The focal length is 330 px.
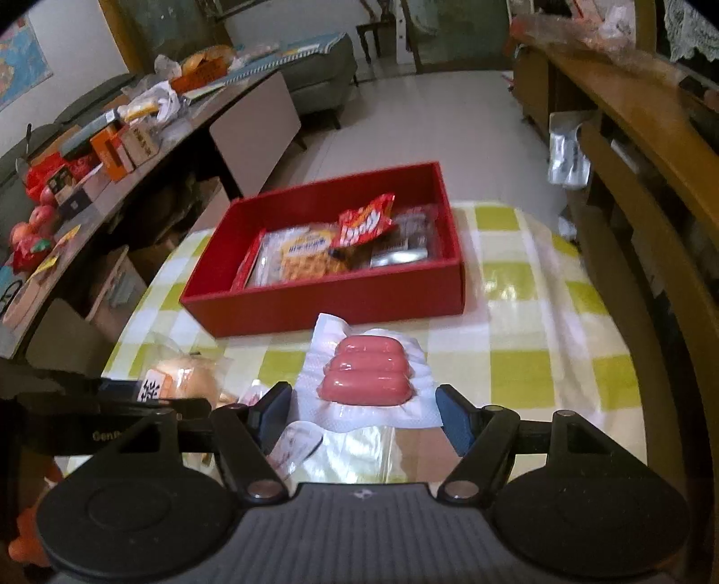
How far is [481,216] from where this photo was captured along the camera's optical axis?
39.1 centimetres

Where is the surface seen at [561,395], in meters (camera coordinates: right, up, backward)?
(0.162, -0.068, -0.232)

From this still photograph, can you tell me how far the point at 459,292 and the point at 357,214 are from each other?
6.50 inches

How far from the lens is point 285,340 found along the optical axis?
34.1 centimetres

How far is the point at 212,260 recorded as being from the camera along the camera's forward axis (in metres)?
0.373

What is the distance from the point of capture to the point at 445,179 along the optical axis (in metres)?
0.924

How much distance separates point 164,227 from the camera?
2.290 feet

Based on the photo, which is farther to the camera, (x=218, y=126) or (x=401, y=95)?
(x=401, y=95)

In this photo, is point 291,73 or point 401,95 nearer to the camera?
point 291,73

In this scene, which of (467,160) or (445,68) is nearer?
(467,160)

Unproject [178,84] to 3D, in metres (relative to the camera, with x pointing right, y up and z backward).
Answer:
(-0.891, 1.103, -1.147)

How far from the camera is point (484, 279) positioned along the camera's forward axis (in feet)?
1.069

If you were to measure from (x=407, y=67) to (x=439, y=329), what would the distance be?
2.568 m

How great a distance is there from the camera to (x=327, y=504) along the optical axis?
2.07 inches

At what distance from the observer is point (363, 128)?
1315 millimetres

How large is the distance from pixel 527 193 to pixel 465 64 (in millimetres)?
1660

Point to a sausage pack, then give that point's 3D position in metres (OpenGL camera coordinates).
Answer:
[366,378], at (0.002, -0.028, -0.139)

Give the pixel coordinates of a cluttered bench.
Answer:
(113, 135)

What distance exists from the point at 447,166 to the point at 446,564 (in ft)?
3.582

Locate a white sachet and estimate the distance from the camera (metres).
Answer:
(292, 445), 0.260 metres
